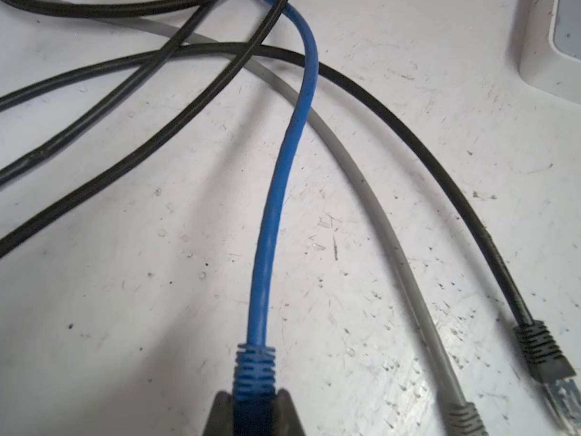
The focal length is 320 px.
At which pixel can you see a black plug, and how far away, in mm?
[545, 353], 155 mm

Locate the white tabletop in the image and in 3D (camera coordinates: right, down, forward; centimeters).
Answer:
(140, 237), at (-7.5, 0.9, 15.3)

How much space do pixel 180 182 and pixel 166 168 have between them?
0.011 m

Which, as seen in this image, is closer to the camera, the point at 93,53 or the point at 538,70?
the point at 93,53

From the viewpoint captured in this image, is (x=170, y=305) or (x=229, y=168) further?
(x=229, y=168)

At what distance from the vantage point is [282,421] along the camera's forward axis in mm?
79

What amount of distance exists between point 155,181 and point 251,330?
0.102 m

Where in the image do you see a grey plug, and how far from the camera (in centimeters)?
[469,433], 13.9 centimeters

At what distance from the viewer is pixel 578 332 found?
6.82 inches

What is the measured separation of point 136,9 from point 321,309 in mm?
184

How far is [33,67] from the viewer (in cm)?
17.7

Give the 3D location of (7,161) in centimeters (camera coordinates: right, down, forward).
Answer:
(-15.1, -2.8, 15.4)

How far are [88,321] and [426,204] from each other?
0.178 metres

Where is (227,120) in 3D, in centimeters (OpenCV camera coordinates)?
(-3.8, -5.3, 18.4)

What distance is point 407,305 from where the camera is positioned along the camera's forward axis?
16.3cm

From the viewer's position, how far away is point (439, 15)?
0.796 ft

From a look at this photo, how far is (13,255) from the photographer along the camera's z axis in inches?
5.49

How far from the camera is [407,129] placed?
0.185m

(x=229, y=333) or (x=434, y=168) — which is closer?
(x=229, y=333)

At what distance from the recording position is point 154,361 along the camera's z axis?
0.135m

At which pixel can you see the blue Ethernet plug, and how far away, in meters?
(255, 373), 0.091 meters
